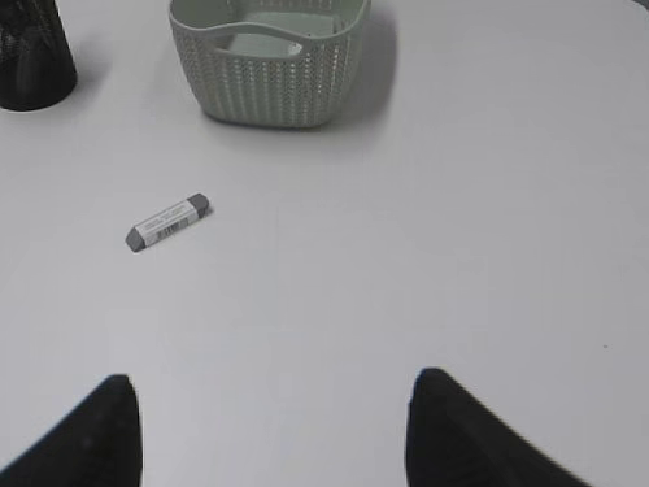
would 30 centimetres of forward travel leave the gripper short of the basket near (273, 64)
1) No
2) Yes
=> 2
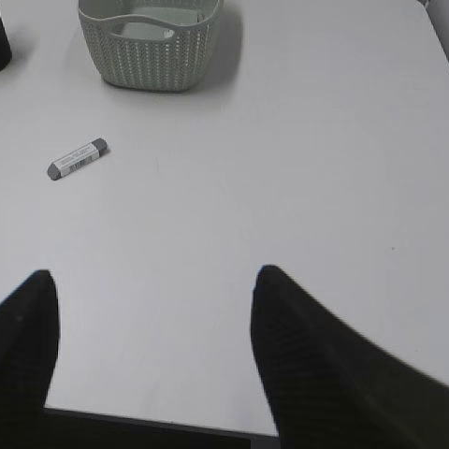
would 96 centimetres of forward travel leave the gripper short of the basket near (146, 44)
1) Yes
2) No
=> 2
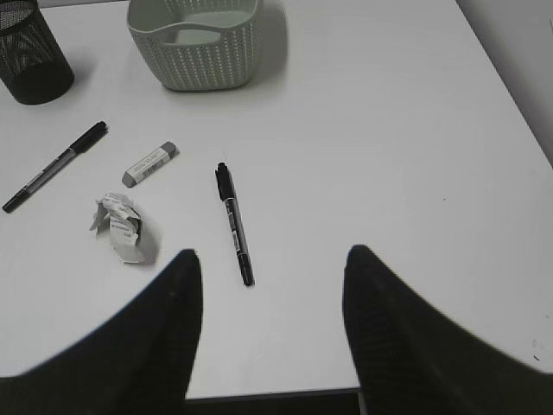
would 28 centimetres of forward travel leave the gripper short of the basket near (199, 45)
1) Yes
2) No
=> 1
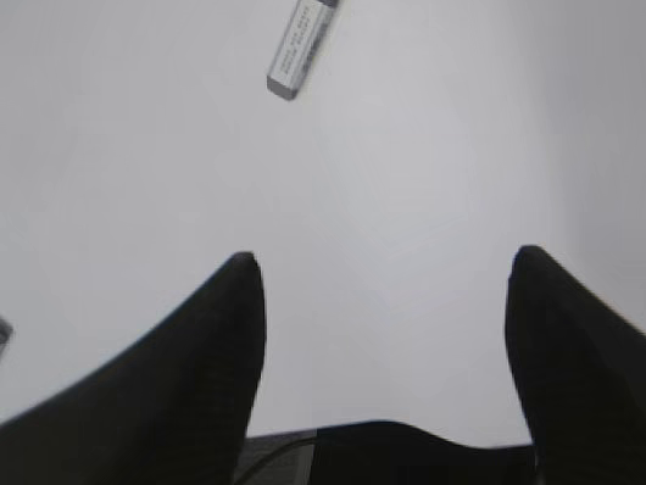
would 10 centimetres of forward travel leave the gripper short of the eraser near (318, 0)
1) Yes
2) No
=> 1
